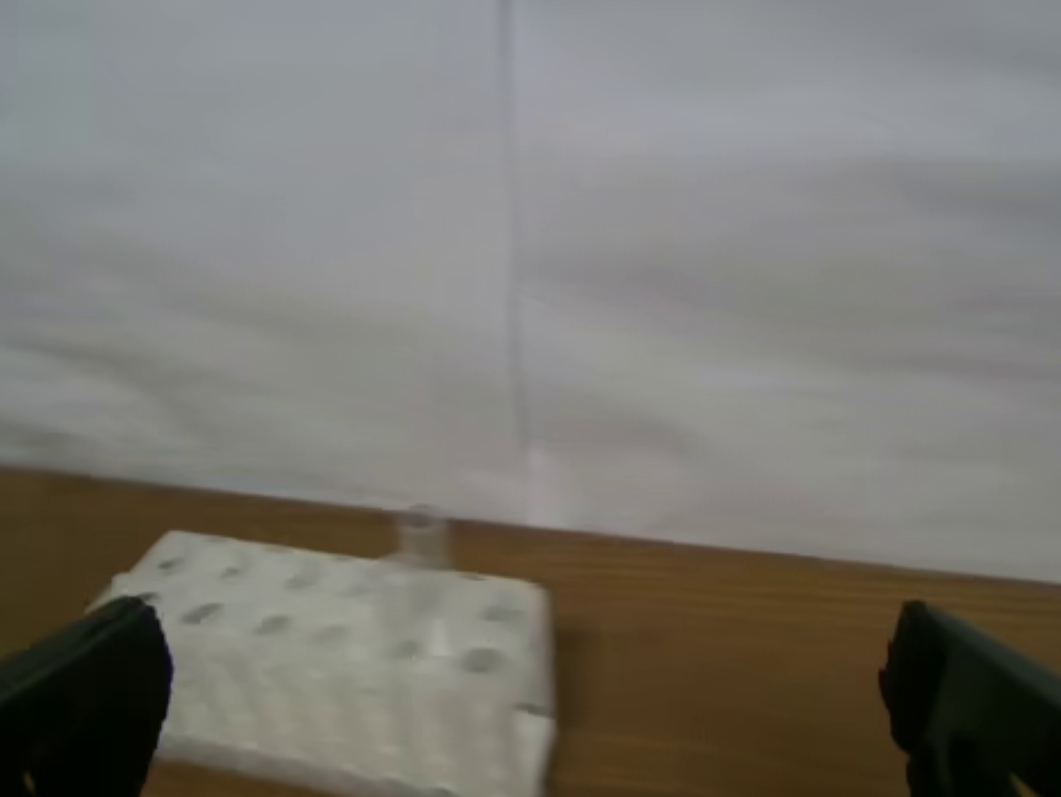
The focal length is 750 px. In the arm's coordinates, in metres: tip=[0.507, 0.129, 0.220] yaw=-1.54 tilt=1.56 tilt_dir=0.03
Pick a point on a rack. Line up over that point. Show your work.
Rack: at (347, 661)
Where the gripper would land: below the picture
Error right in the picture ≈ -0.077 m
Error up in the picture ≈ 0.128 m
Picture right, in the arm's axes = (cos(yaw), sin(yaw)) = (cos(-1.54), sin(-1.54)) = (0.031, -1.000)
Picture up, in the arm's axes = (-sin(yaw), cos(yaw)) = (1.000, 0.031)
Move = error right * picture right + error up * picture up = -0.077 * (0.031, -1.000) + 0.128 * (1.000, 0.031) = (0.126, 0.081) m
New position = tip + move = (0.507, 0.129) + (0.126, 0.081) = (0.633, 0.210) m
Distance to move = sqrt(0.126^2 + 0.081^2) = 0.150 m
Lined up already (within 0.02 m)? 0.150 >= 0.02, so no
